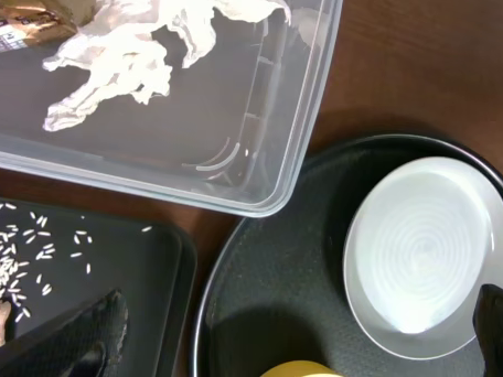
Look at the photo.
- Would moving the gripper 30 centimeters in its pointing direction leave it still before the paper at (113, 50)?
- No
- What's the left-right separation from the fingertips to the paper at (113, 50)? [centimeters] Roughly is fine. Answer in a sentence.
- The lateral offset of the paper at (113, 50) from the gripper fingertips is 12 centimeters left.
